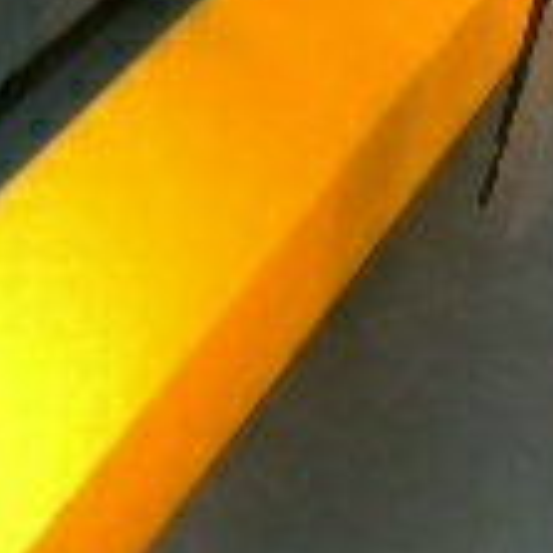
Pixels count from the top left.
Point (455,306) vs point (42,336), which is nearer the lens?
point (42,336)
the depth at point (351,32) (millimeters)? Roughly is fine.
136 millimeters
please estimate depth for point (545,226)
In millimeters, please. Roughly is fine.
164 millimeters
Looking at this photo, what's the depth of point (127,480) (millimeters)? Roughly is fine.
116 millimeters
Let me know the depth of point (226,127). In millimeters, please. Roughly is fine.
127 millimeters
